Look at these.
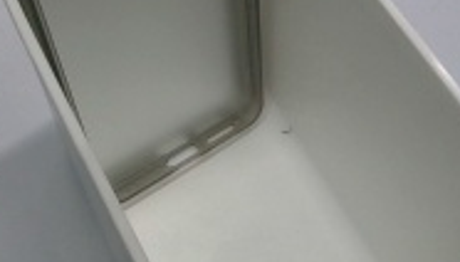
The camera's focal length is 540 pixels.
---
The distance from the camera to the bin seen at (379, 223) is eight inches.
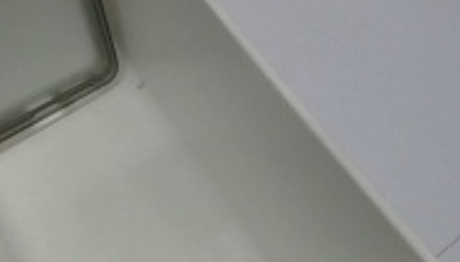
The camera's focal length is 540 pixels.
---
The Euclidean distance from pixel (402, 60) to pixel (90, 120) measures seven inches.
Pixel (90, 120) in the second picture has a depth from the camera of ten inches.
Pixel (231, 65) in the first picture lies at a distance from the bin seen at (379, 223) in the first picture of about three inches.
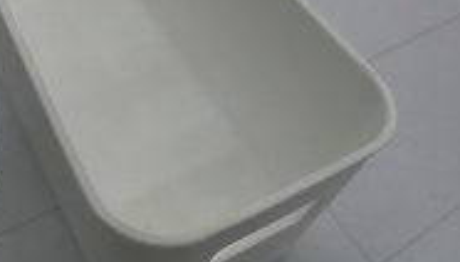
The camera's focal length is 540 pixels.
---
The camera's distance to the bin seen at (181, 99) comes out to eleven inches.
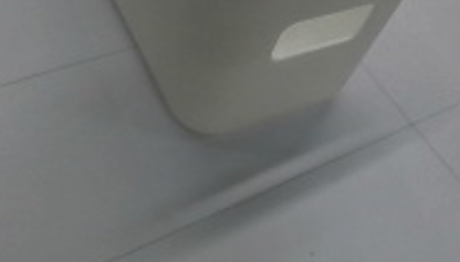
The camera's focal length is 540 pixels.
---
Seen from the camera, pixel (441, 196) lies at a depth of nine inches.
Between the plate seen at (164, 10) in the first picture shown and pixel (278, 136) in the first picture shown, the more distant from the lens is pixel (278, 136) in the first picture shown.
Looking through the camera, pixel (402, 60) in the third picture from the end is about twelve inches away.
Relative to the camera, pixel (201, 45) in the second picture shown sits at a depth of eight inches.
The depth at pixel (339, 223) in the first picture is nine inches.
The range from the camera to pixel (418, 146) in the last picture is ten inches.
